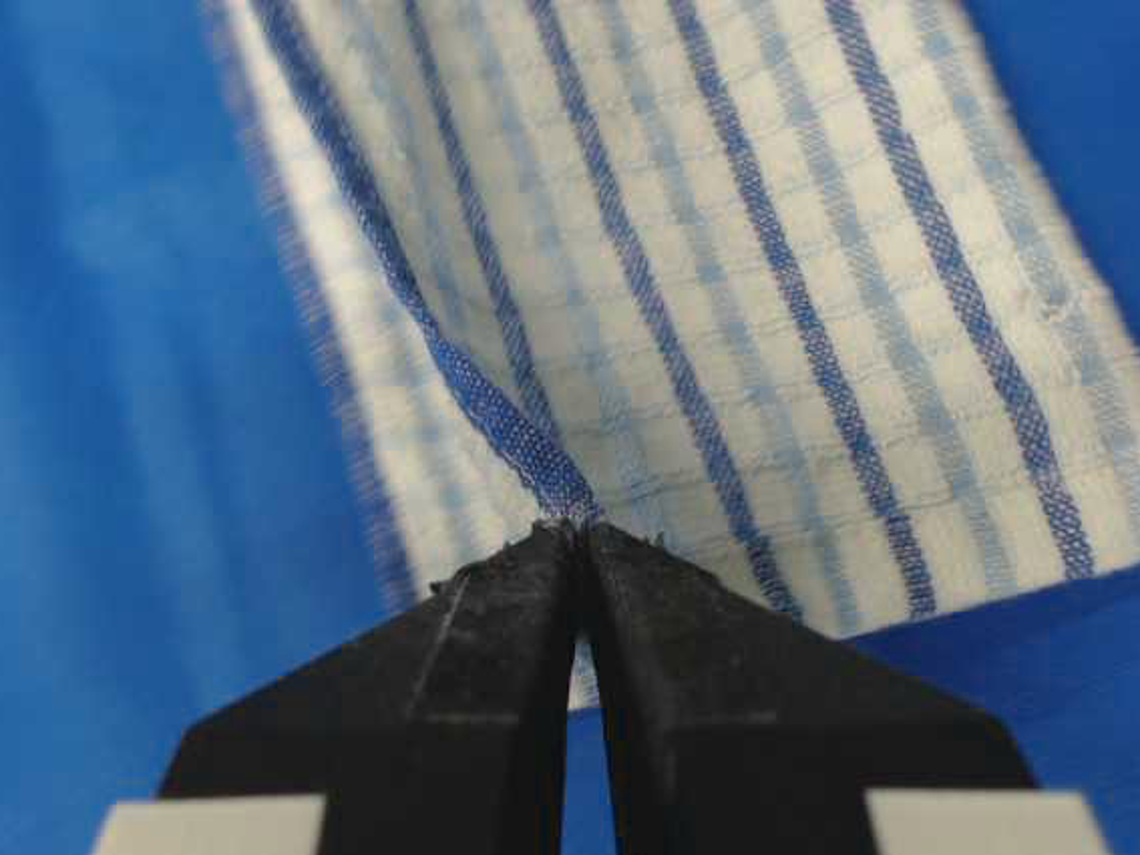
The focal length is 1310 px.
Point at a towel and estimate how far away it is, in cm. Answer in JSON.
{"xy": [791, 302], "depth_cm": 23.8}
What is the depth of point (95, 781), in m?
0.24
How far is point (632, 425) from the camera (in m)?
0.23
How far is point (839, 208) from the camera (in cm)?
24.2
